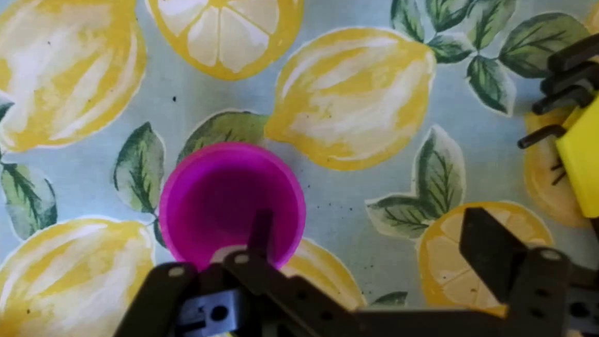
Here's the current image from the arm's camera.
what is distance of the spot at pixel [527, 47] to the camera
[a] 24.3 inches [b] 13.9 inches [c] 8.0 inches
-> c
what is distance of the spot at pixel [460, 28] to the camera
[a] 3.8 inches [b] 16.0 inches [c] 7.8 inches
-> c
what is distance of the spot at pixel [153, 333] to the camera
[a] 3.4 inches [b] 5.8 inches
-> a
